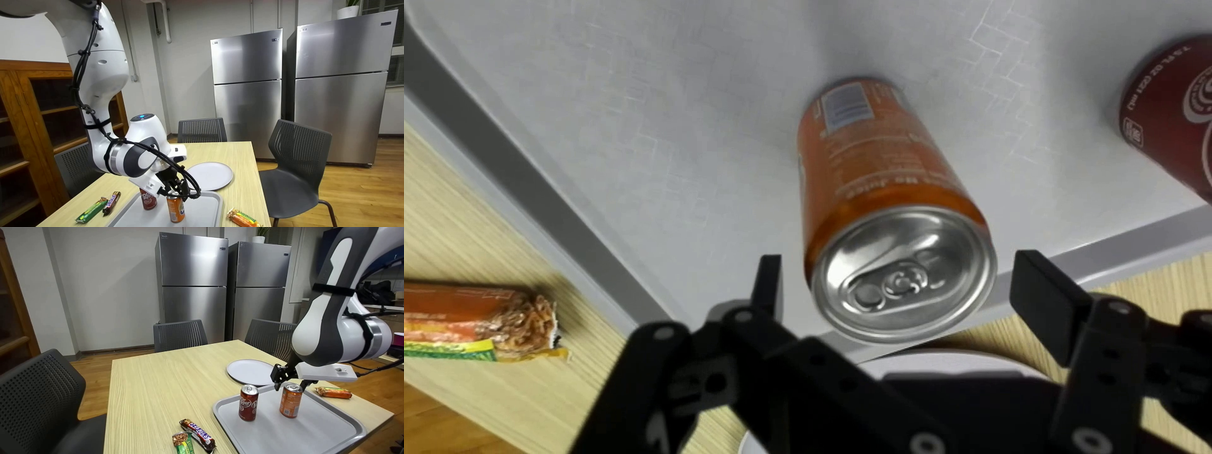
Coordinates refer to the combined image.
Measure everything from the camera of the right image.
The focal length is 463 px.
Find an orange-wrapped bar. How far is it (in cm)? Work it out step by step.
Pixel: (473, 321)
Opposite edges: (483, 360), (487, 284)
Span in the image = √((487 − 483)² + (360 − 284)²) = 76 px
True span ≈ 4.2 cm
Depth = focal length × true span / span in the image = 463 × 4.2 / 76 = 25.6 cm
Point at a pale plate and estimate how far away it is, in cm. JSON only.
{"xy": [952, 361], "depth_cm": 31.5}
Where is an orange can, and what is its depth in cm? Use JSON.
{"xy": [880, 157], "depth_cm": 14.6}
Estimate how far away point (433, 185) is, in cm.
22.7
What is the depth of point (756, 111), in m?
0.211
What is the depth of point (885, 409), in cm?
7.9
